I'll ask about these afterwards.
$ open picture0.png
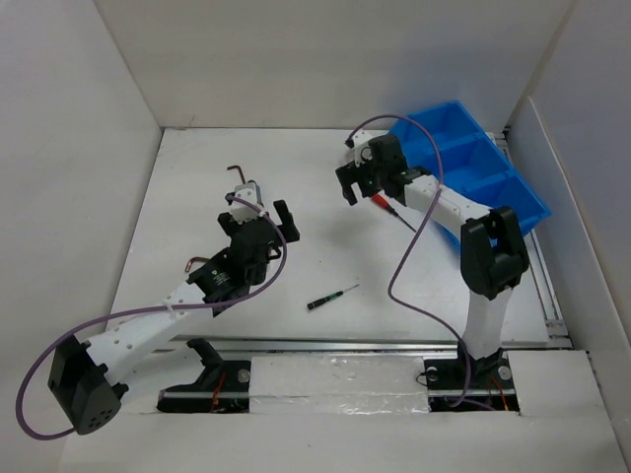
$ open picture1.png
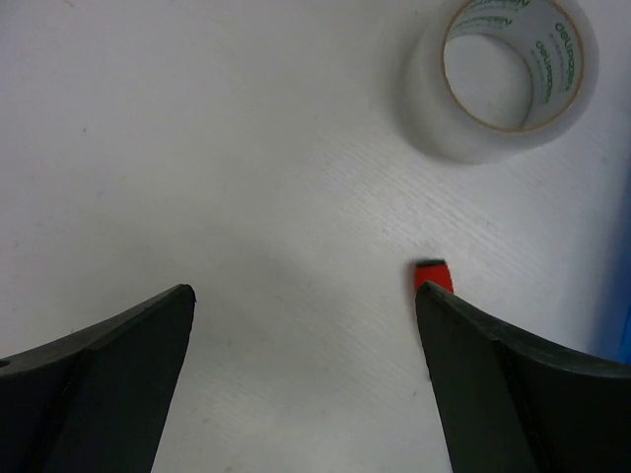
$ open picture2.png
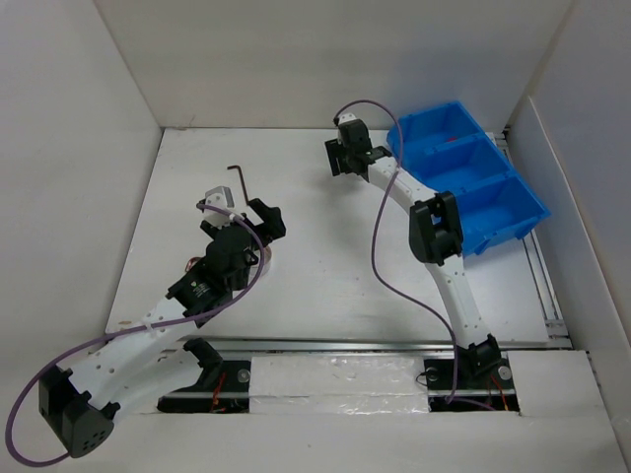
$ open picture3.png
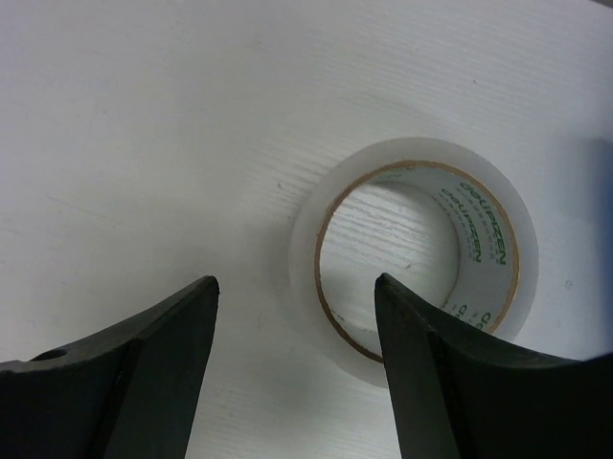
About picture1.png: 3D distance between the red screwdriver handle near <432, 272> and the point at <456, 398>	141 mm
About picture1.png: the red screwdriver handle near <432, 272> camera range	241 mm
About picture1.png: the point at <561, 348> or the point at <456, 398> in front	the point at <561, 348>
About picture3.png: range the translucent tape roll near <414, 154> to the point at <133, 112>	130 mm
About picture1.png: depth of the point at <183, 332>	136 mm
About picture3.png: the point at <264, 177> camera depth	183 mm
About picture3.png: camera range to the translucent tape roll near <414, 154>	148 mm
